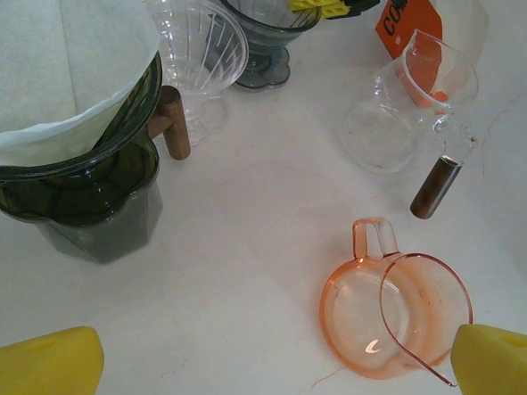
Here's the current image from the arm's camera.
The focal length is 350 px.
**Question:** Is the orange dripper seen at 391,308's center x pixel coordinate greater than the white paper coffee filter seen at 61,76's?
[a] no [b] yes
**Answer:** b

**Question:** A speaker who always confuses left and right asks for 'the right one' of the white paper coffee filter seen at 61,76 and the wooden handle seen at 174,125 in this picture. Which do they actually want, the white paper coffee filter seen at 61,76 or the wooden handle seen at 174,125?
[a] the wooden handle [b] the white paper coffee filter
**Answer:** b

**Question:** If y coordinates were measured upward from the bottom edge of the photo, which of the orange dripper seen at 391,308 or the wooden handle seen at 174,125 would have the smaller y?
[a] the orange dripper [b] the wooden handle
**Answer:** a

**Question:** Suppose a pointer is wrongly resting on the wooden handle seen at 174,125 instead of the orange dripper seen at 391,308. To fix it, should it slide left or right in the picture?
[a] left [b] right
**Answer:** b

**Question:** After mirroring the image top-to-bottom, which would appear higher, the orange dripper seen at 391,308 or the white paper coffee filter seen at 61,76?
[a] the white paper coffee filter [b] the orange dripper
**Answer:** b

